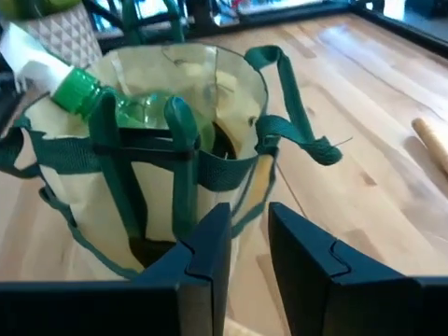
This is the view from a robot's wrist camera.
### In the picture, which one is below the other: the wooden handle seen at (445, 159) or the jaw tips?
the jaw tips

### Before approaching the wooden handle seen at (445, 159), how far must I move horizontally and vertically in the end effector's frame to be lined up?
right: 216 mm, then down: 46 mm

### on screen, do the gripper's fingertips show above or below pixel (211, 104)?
below

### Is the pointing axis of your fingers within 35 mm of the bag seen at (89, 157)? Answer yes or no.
no

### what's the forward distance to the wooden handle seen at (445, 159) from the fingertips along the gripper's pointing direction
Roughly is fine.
201 mm

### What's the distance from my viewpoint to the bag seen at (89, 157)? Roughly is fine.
157 mm

